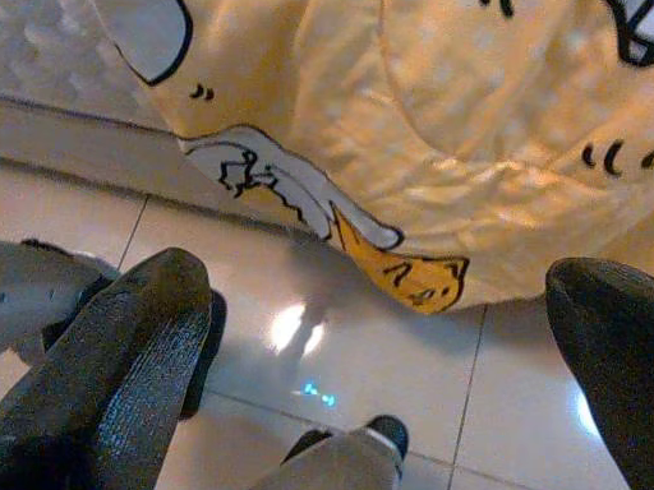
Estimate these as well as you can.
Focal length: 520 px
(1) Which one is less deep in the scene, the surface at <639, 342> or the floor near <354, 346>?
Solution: the surface at <639, 342>
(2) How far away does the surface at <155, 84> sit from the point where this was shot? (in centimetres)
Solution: approximately 38 centimetres
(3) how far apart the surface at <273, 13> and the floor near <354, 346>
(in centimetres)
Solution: approximately 52 centimetres
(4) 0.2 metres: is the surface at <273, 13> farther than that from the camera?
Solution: yes
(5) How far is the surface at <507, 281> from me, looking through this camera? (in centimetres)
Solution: approximately 47 centimetres
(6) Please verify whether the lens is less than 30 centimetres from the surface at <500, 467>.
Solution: no
